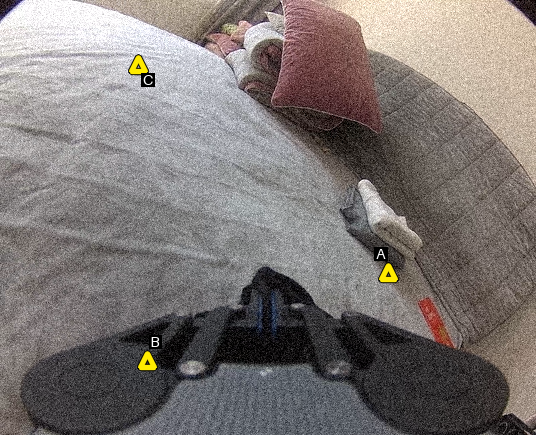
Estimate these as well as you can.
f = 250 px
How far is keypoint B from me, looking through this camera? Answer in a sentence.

Keypoint B sits about 6.0 cm away.

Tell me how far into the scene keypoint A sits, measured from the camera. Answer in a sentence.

It's 51.6 cm away.

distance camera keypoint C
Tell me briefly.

Roughly 38.0 cm from the viewpoint.

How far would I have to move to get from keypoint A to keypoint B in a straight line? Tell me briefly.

About 55.4 cm.

